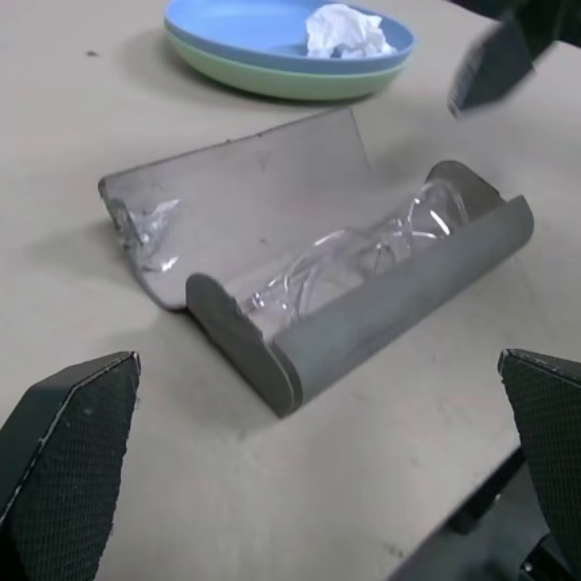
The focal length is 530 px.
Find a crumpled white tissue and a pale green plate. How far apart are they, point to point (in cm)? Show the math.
Crumpled white tissue: at (344, 27), depth ≈ 38.1 cm
Pale green plate: at (287, 83), depth ≈ 34.3 cm
Difference in the image plane ≈ 7.2 cm
Depth difference = 38.1 - 34.3 = 3.8 cm
Straight-line distance = √(difference in the image plane² + depth difference²) = √(7.2² + 3.8²) = 8.1 cm
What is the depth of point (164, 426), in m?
0.165
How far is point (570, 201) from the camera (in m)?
0.309
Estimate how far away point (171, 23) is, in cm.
35.5
